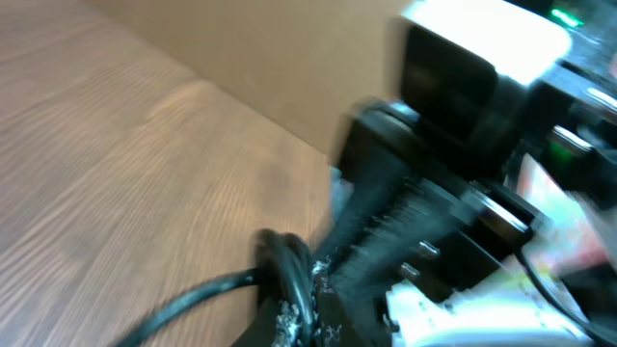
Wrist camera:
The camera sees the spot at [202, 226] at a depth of 49.5 centimetres.
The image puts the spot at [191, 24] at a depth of 70.5 centimetres.
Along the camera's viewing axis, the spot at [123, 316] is 35.4 centimetres out.
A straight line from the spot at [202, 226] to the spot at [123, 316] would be 16.7 centimetres long.
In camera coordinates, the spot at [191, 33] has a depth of 71.6 centimetres.
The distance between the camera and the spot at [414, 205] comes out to 13.1 centimetres.
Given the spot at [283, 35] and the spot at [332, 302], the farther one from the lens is the spot at [283, 35].
